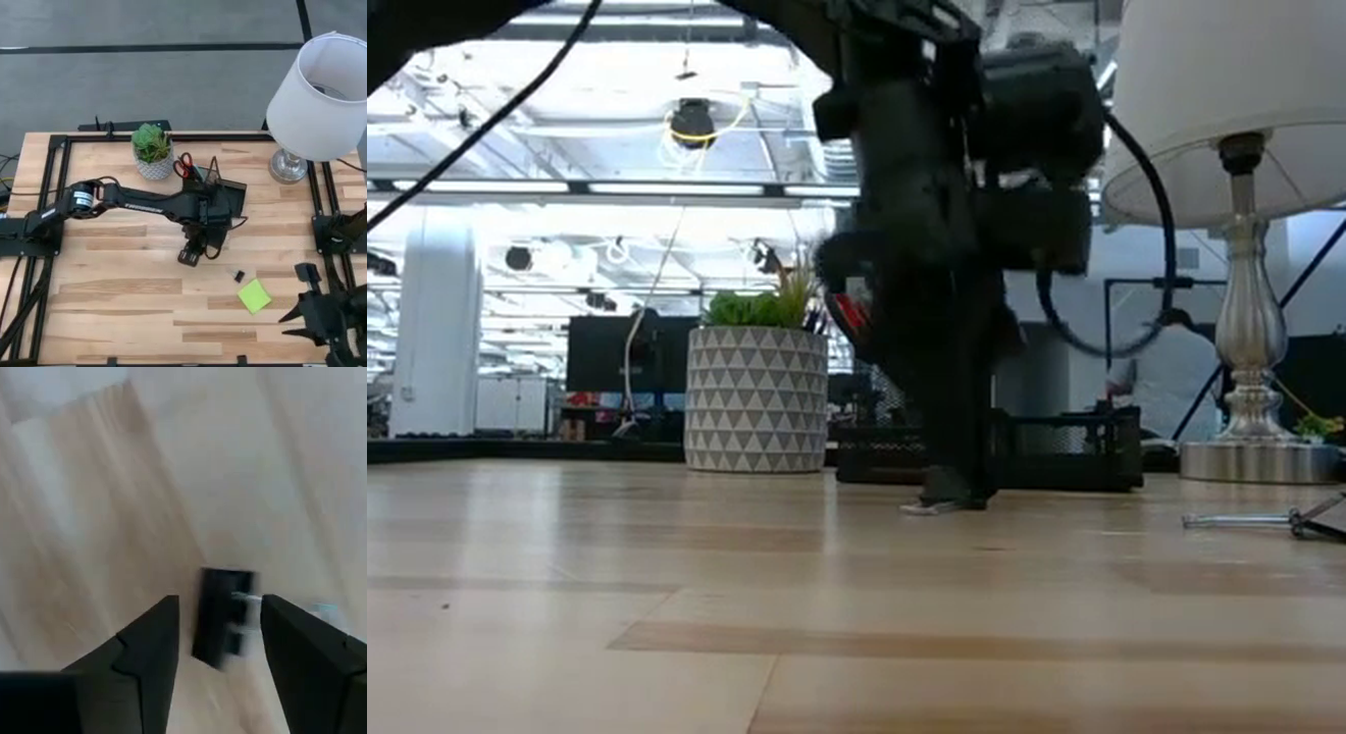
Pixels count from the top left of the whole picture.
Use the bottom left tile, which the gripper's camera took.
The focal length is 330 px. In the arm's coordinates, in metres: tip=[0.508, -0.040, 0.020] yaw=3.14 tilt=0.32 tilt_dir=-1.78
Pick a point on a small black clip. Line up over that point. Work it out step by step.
Small black clip: pixel (223, 628)
Where the gripper would land: (219, 605)
Gap right in the image ≈ 0.001 m
Gap up in the image ≈ -0.008 m
Image right, in the arm's axes = (cos(yaw), sin(yaw)) = (cos(3.14), sin(3.14)) = (-1.000, 0.002)
Image up, in the arm's axes = (-sin(yaw), cos(yaw)) = (-0.002, -1.000)
Move = gap right × image right + gap up × image up = 0.001 × (-1.000, 0.002) + (-0.008) × (-0.002, -1.000) = (-0.001, 0.008) m
New position = tip + move = (0.508, -0.040) + (-0.001, 0.008) = (0.507, -0.032) m
Distance to move = √((-0.001)² + 0.008²) = 0.008 m
Lined up to begin with (within 0.02 m)? 0.008 < 0.02, so yes
